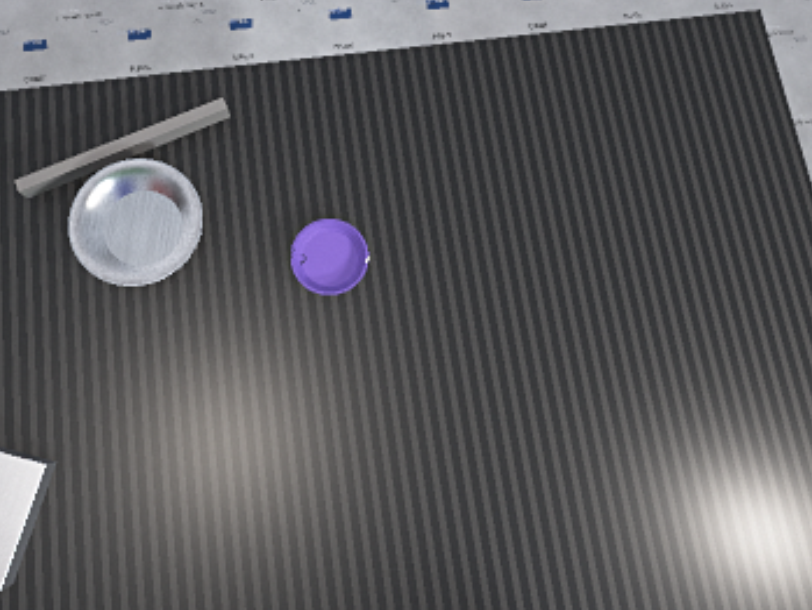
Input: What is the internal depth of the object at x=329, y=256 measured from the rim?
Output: roughly 7 mm
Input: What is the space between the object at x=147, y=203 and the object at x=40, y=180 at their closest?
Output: roughly 11 mm
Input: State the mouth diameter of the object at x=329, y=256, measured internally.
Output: roughly 48 mm
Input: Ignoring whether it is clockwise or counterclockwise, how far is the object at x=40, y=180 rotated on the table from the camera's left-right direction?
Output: roughly 25°
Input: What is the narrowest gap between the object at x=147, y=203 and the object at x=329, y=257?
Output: roughly 59 mm
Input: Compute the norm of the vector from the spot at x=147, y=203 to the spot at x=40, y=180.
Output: roughly 70 mm
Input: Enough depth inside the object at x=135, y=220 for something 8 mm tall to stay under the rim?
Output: yes
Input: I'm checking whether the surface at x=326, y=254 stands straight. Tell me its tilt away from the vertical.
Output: roughly 90°
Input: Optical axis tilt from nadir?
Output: roughly 10°
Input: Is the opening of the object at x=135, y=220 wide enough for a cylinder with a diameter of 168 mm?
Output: no
